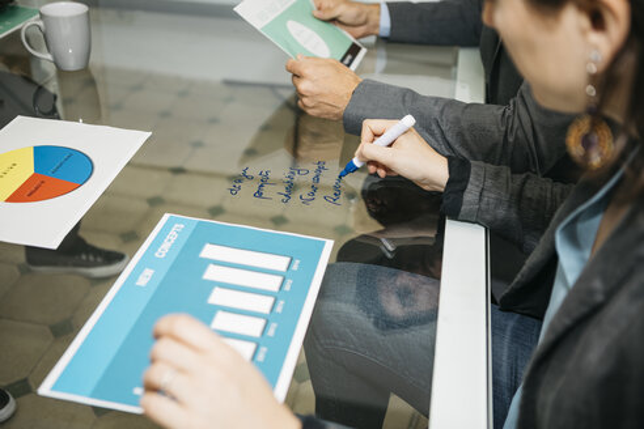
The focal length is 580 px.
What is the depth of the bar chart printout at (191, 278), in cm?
65.8
